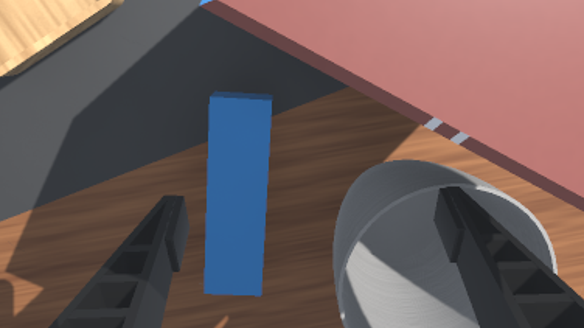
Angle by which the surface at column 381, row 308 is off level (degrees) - 81°
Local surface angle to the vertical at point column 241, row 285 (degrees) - 90°
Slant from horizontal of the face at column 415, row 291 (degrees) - 77°
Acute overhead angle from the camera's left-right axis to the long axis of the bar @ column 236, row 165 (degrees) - 86°
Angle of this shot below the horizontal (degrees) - 75°
